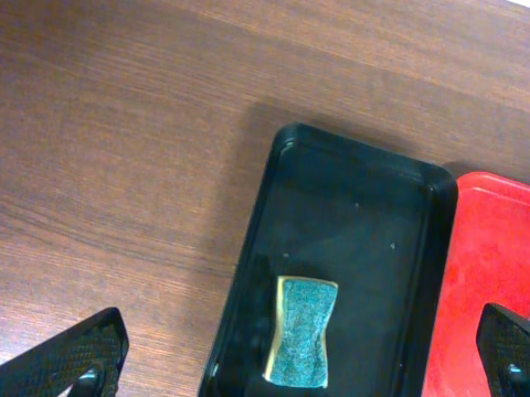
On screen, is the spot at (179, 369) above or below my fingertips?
below
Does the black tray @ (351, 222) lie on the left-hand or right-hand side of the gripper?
right
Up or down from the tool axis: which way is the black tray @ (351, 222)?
down
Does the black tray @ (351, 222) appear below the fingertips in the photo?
no
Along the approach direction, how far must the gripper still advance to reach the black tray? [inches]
9.8in
